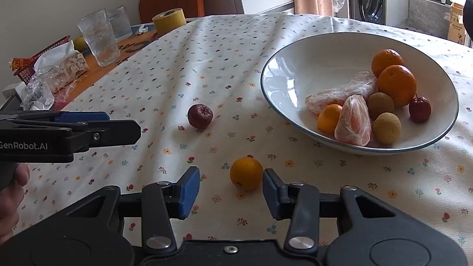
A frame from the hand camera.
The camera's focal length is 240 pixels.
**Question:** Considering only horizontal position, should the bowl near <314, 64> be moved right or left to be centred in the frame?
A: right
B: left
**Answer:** B

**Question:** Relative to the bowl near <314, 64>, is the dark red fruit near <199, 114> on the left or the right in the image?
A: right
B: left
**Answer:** B

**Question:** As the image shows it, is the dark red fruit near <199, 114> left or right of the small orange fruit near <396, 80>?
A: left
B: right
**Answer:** A

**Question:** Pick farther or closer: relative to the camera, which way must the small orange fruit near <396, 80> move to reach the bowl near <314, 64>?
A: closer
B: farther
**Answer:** B

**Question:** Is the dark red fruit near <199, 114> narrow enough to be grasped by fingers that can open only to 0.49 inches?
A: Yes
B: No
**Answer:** B

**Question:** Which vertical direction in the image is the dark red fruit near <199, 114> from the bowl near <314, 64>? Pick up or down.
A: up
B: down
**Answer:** B

